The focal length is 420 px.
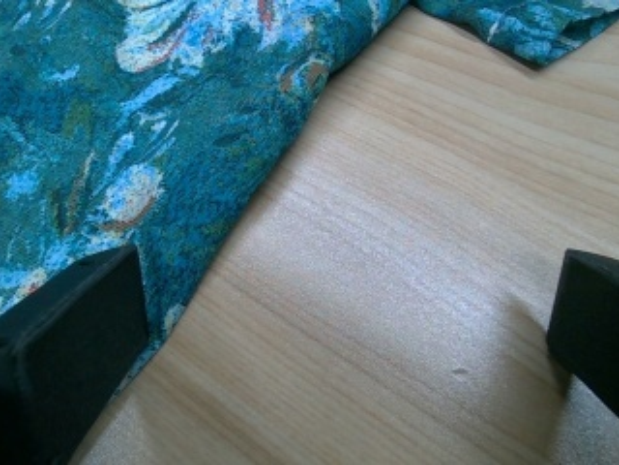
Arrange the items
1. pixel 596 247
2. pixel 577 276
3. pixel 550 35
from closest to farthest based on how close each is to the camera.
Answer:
pixel 577 276, pixel 596 247, pixel 550 35

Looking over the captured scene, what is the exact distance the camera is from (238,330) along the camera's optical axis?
0.098 m

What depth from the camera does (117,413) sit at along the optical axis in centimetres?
8.9

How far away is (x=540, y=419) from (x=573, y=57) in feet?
0.381

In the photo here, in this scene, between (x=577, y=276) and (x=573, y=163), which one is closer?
(x=577, y=276)

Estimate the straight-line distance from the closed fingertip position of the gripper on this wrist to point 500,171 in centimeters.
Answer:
5.1

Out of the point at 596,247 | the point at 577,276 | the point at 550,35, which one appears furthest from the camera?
the point at 550,35

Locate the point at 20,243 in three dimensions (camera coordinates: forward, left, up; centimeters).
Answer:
(10.7, 7.4, -0.3)

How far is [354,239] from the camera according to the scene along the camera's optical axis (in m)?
0.108

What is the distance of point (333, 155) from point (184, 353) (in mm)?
66

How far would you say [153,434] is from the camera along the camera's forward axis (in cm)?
8.8

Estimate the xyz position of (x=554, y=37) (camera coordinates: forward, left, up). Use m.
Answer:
(0.130, -0.076, 0.061)

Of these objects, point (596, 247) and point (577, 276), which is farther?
point (596, 247)

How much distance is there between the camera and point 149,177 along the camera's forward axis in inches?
4.45

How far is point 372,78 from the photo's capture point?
13.4 centimetres

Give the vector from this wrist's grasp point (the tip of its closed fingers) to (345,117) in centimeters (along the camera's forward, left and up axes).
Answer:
(1.5, -0.2, 4.1)

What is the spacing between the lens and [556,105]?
0.129 meters

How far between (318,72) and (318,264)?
55mm

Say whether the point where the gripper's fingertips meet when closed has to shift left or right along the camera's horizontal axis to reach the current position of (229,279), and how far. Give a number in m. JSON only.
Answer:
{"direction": "left", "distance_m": 0.028}

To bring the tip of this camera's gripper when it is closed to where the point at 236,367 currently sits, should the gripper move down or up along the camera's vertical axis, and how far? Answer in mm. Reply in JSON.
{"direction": "down", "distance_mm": 24}

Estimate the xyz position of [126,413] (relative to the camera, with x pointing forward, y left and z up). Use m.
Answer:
(0.090, 0.039, -0.039)

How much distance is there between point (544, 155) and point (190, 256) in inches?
4.02

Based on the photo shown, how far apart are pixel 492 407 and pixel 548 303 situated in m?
0.029

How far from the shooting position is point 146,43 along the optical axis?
13.4cm

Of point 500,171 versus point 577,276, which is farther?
point 500,171

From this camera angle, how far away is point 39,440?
55 mm

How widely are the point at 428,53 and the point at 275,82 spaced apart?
0.185 ft
